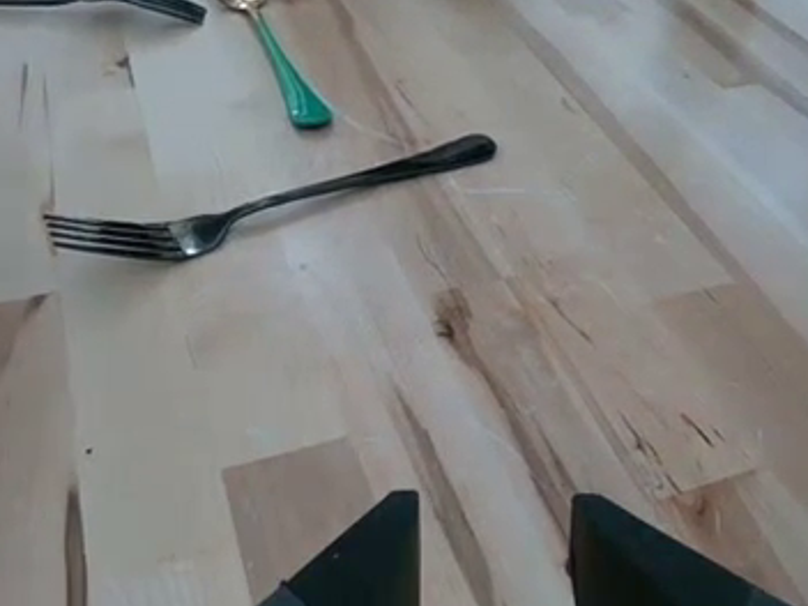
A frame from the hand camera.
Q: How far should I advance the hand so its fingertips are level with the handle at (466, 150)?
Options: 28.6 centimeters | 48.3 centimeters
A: 28.6 centimeters
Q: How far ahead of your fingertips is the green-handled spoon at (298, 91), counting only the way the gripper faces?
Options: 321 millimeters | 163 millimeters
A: 321 millimeters
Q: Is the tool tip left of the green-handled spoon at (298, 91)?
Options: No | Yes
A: No
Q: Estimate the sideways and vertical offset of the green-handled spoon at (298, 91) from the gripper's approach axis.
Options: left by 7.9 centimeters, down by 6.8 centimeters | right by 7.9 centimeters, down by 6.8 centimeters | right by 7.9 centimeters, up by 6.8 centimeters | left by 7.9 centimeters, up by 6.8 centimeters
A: left by 7.9 centimeters, up by 6.8 centimeters
